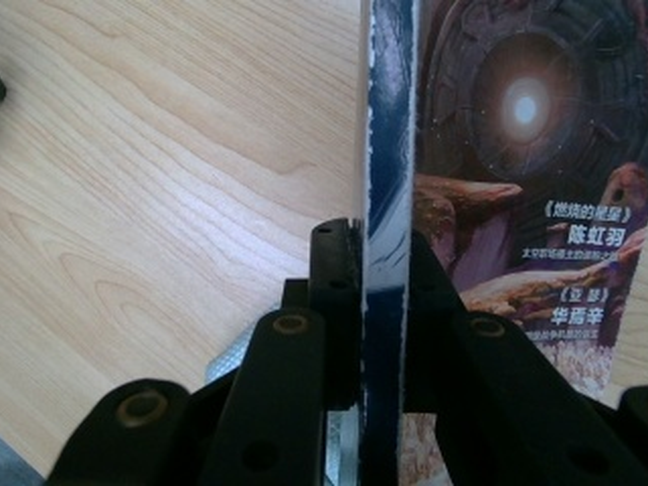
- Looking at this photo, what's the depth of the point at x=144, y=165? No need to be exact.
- 24 centimetres
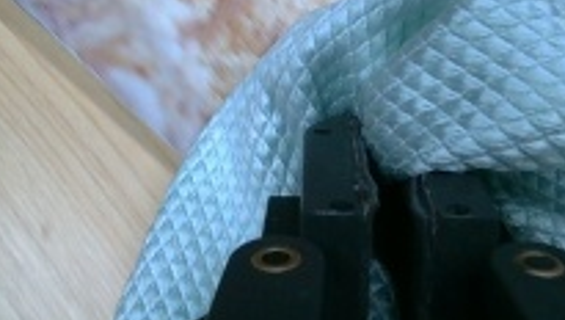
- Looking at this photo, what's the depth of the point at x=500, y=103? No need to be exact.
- 9 centimetres
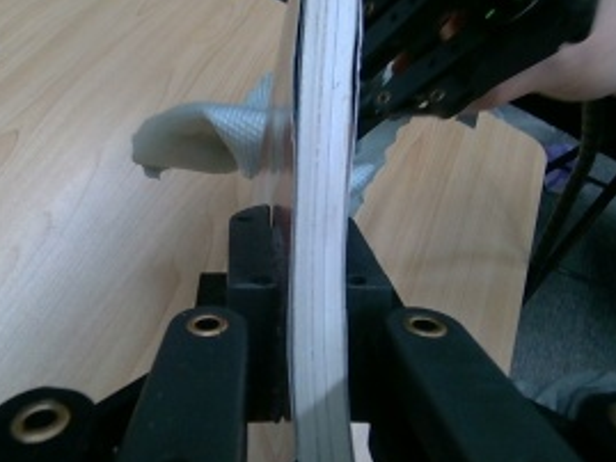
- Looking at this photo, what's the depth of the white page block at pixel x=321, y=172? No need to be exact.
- 7 centimetres
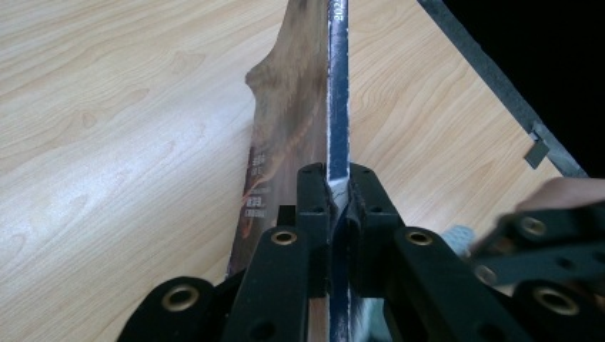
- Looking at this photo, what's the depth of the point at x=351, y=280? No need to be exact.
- 8 centimetres
